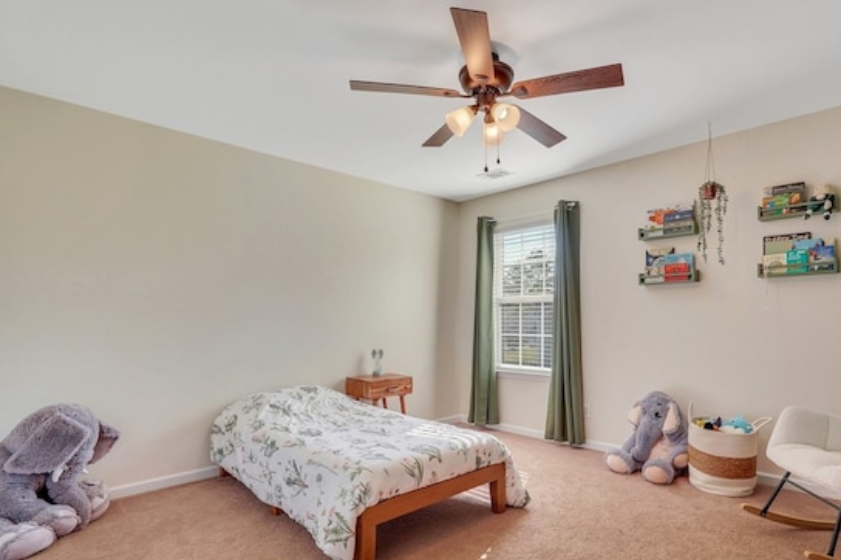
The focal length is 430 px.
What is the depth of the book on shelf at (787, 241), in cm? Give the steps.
Edge pixels: (762, 243), (812, 238)
Real span ≈ 33.9 cm
Span in pixels = sqrt((812 - 762)^2 + (243 - 238)^2) = 50 px
Distance = focal length * real span / span in pixels = 430 * 33.9 / 50 = 291.5 cm
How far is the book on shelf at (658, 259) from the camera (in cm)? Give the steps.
Edge pixels: (644, 254), (675, 254)
Real span ≈ 24.9 cm
Span in pixels = 675 - 644 = 31 px
Distance = focal length * real span / span in pixels = 430 * 24.9 / 31 = 345.4 cm
